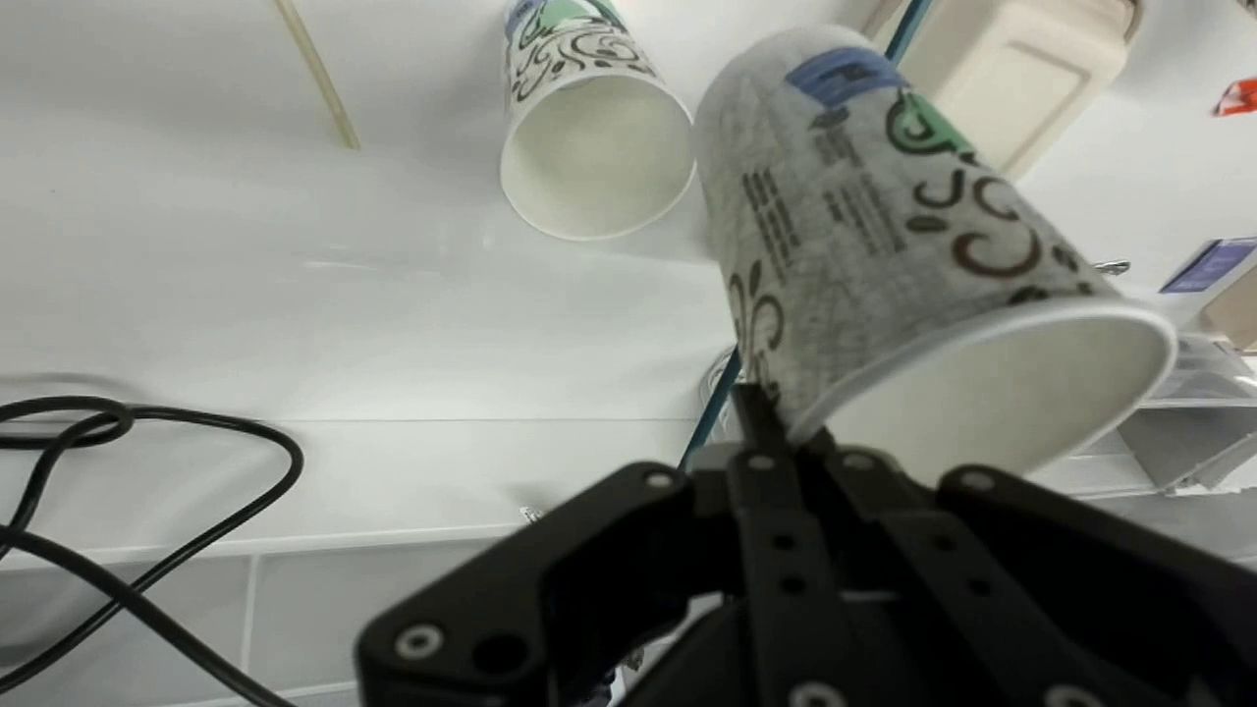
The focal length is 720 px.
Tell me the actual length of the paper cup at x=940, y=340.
around 13.0 cm

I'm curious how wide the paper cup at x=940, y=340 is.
around 6.5 cm

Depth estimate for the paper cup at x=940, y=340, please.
around 12.2 cm

